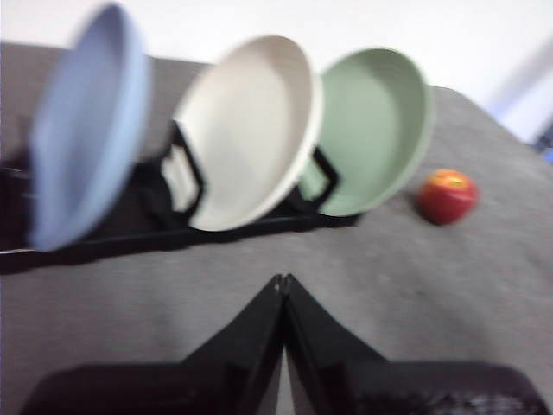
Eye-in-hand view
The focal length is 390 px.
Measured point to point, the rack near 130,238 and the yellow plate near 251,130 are 6.2 in apart.
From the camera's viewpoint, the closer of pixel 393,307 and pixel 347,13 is pixel 393,307.
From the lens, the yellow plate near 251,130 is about 15.8 in away.
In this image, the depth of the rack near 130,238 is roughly 14.0 in.
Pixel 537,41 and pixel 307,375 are 47.9 in apart.
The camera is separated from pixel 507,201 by 26.8 in.
